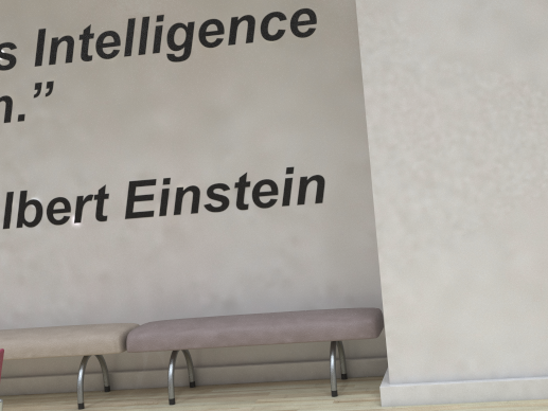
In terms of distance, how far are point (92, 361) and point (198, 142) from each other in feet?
6.32

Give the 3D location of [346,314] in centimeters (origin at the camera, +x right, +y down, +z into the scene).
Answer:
(51, 76, 664)

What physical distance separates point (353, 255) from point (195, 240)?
1.23 m

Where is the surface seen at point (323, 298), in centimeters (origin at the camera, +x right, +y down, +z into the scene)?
(38, 70, 713)

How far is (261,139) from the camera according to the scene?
7.16 m

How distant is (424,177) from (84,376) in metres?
3.22

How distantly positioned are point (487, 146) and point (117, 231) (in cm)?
304

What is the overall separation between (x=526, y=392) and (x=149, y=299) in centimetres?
299

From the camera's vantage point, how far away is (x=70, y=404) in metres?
7.14

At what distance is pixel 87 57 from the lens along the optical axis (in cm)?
741

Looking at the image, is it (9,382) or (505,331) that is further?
(9,382)

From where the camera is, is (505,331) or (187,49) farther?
(187,49)

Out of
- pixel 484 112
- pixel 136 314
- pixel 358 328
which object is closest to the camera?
pixel 484 112

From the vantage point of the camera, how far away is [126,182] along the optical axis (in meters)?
7.41

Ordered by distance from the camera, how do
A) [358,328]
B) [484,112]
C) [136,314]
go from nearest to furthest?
1. [484,112]
2. [358,328]
3. [136,314]

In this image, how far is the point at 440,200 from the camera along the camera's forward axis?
606 cm

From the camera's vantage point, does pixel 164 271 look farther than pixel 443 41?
Yes

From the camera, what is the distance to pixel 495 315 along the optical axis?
19.8 ft

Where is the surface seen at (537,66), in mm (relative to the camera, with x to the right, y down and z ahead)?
(1682, -887, 5872)

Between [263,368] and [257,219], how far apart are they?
3.68 ft

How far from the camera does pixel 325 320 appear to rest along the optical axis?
6587 mm

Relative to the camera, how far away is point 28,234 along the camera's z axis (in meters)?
7.61

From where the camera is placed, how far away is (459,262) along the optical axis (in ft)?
19.9
